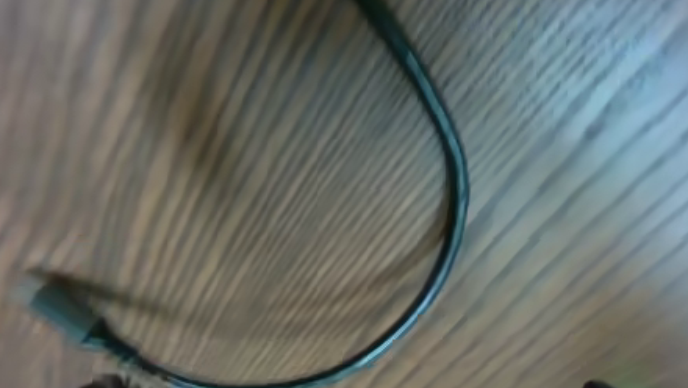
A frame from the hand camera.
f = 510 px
The z-distance from the camera to the surface at <499, 330> is 7.0 in.
From the lens, the surface at <361, 68> is about 4.8 in away.
Measured point to point, the surface at <361, 68> and the surface at <529, 305> are 4.0 in apart.
The surface at <563, 224> lies at roughly 5.9 in from the camera.
As the crow flies, the surface at <499, 330> to the surface at <645, 72> is 3.9 in.
